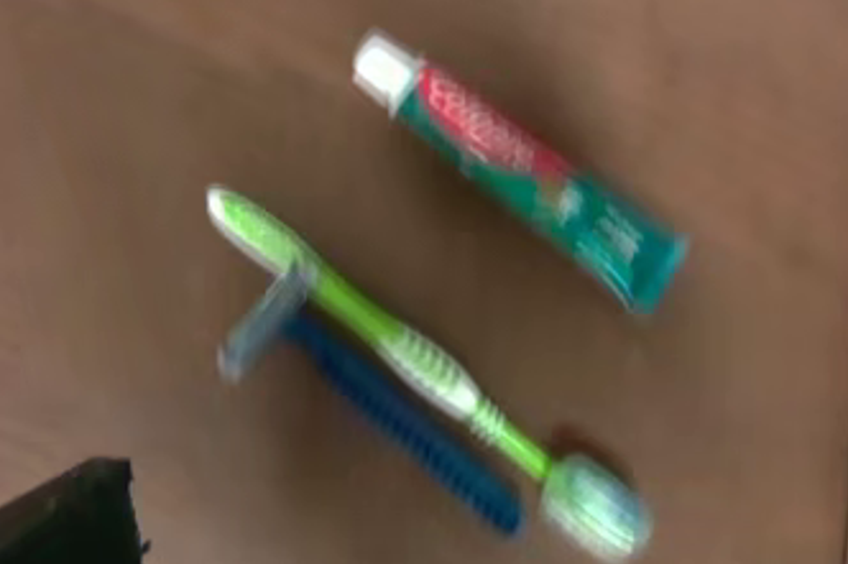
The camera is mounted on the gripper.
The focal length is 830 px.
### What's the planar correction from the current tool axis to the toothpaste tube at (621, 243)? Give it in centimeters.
4.0 to the right; 8.1 down

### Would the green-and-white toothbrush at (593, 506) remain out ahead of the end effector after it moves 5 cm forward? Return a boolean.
true

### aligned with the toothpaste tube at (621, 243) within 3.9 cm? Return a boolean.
false

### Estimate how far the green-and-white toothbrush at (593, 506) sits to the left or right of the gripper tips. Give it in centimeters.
2.6 to the right

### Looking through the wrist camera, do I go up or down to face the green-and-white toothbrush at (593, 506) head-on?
down

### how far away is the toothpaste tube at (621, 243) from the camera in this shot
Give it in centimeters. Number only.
31.6

